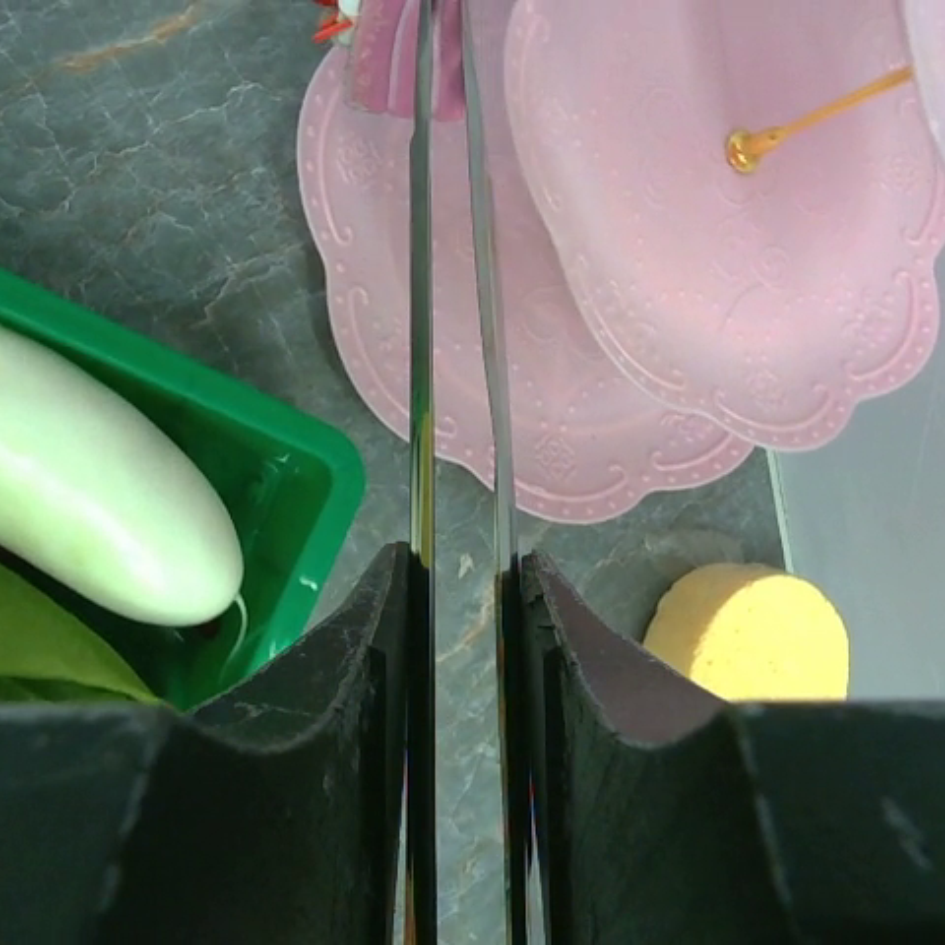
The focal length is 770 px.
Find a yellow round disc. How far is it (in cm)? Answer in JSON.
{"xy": [749, 630], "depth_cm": 35.9}
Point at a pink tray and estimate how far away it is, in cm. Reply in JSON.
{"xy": [762, 300], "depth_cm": 26.7}
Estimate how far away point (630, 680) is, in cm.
8.6
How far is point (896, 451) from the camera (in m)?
0.400
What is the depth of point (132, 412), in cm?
22.6
